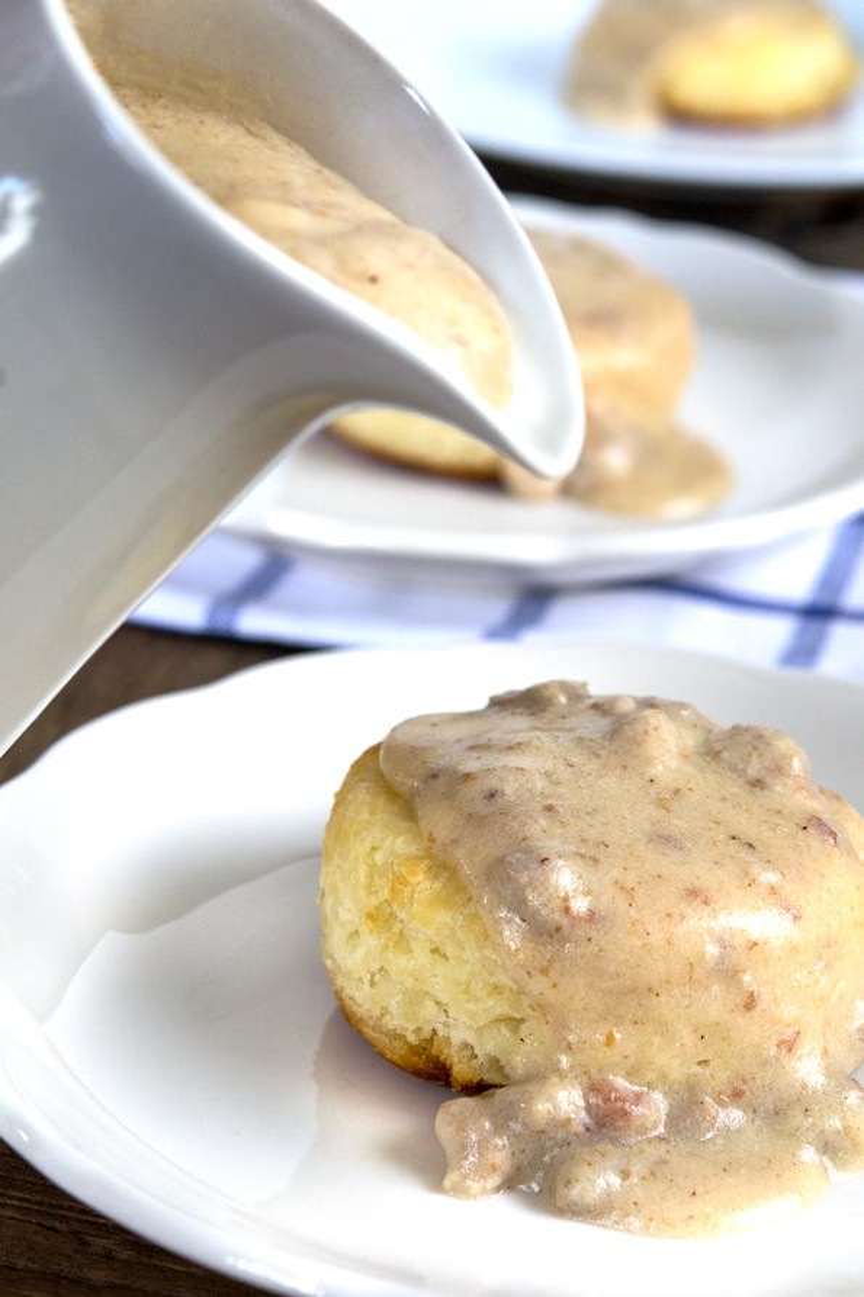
(1) depth of the golden brown biscuit located at (414, 947)
[inches]
Solution: About 13.3 inches.
(2) How far would I have to move to get from the surface at (437, 989) to the surface at (530, 880) in a straight line? [inches]
Solution: About 0.8 inches.
(3) Tell me how far into the scene the surface at (138, 747) sits, measured from the camera. [inches]
Solution: About 15.1 inches.
